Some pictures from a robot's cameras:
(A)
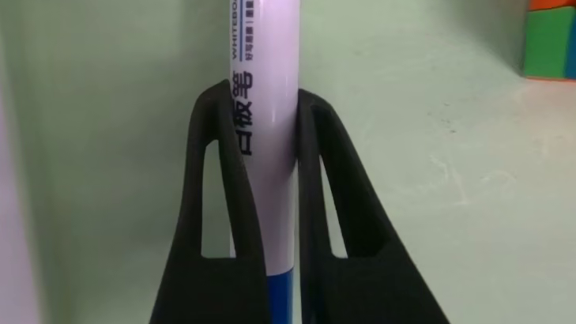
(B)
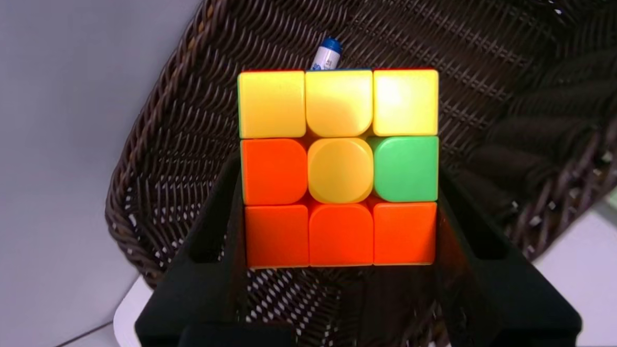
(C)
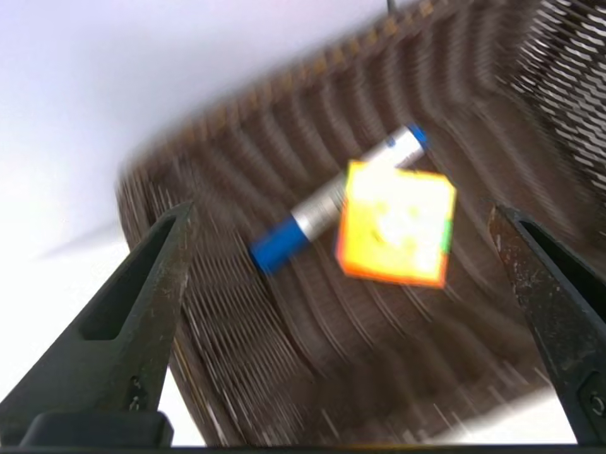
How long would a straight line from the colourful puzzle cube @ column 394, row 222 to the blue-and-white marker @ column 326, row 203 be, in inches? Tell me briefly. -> Looks like 3.0 inches.
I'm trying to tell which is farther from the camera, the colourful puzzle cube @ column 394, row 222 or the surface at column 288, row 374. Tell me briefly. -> Looks like the surface at column 288, row 374.
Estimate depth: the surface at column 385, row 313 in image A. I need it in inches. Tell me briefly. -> 3.8 inches from the camera.
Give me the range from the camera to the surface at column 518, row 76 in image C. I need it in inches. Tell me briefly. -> Estimated at 11.1 inches.
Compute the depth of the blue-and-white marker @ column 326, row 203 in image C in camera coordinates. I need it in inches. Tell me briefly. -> I'd say 11.3 inches.
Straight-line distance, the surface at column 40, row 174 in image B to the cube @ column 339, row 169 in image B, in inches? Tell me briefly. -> Estimated: 7.6 inches.
